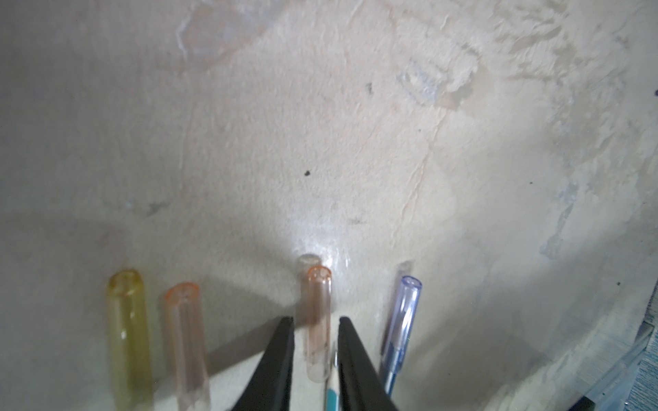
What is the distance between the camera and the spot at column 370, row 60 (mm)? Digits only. 86
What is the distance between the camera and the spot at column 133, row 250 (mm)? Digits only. 68
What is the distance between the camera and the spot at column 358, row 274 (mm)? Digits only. 103
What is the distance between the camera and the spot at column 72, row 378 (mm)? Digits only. 68
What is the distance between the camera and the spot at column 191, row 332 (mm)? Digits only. 78
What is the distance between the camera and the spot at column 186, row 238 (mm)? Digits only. 73
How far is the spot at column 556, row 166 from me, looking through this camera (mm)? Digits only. 155
